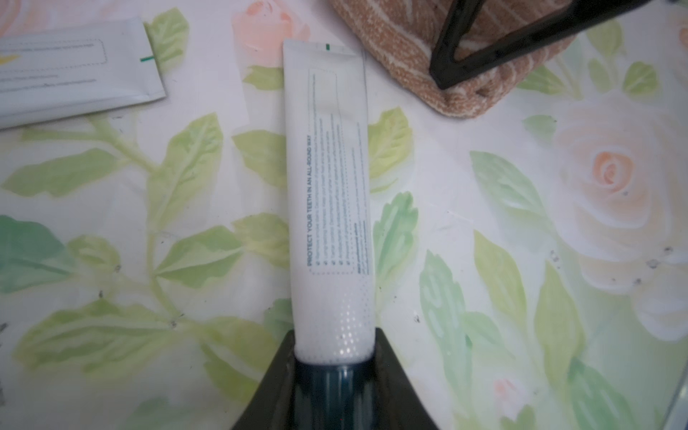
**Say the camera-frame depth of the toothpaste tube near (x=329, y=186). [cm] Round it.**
10

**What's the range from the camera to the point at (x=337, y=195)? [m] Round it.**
0.10

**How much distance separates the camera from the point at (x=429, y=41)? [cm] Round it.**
13

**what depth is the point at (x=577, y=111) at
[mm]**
153

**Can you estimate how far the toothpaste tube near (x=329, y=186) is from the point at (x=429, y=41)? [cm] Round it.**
10

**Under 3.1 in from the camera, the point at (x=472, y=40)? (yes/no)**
No.

